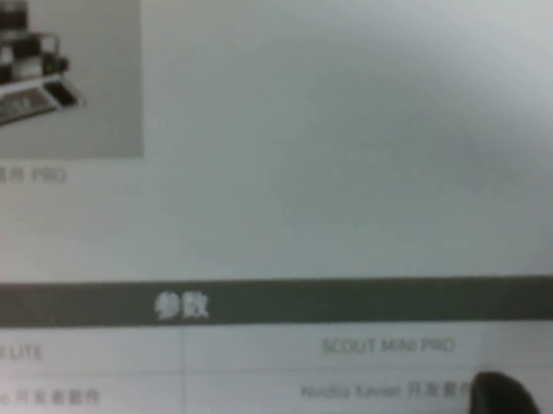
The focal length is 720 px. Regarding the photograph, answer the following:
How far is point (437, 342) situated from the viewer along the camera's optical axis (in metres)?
0.118

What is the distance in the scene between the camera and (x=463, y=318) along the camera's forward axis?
11.8 centimetres

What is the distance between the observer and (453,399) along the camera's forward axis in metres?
0.117

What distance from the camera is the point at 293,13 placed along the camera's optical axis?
121 mm

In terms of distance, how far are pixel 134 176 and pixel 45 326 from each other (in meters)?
0.029

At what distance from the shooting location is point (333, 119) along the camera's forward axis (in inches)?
4.72

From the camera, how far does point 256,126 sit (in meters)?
0.121

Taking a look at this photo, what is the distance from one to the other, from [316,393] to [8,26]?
7.9cm

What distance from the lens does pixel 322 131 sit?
120mm

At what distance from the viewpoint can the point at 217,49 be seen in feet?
0.398

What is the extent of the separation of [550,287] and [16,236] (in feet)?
0.291

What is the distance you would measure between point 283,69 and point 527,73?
0.040 m

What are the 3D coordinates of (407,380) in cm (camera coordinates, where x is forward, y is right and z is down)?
(11.8, 2.2, 2.9)

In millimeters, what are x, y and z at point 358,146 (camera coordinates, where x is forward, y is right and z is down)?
(119, 14, -10)

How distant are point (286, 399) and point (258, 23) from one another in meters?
0.063

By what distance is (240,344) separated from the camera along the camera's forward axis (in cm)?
12.0

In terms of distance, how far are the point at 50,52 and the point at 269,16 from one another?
3.7 cm

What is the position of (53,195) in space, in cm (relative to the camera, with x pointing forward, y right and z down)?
(12.3, -3.7, -0.2)
